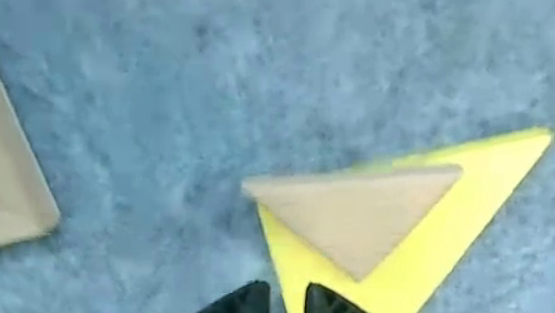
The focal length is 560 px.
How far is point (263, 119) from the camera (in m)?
0.134
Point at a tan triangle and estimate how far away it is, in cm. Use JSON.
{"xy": [356, 213], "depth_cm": 12.9}
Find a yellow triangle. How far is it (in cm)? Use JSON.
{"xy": [443, 230], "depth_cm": 13.6}
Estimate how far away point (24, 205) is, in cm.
13.7
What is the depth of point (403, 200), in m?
0.128
